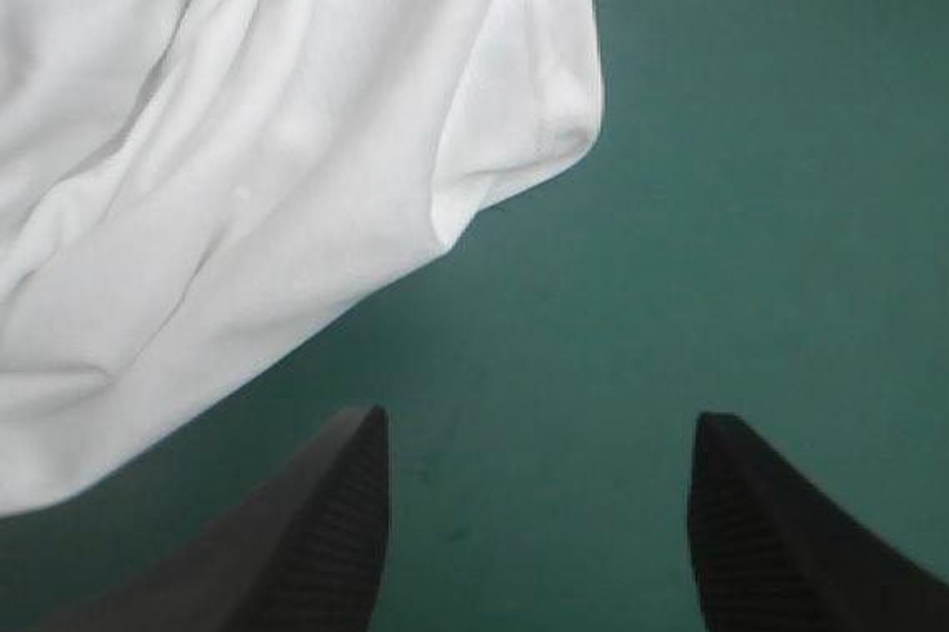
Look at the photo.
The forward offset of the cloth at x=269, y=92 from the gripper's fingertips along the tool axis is 14.8 centimetres.
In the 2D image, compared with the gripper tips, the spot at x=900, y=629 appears lower.
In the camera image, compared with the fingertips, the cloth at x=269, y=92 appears higher.
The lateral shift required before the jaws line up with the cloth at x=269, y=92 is 8.1 centimetres to the left.
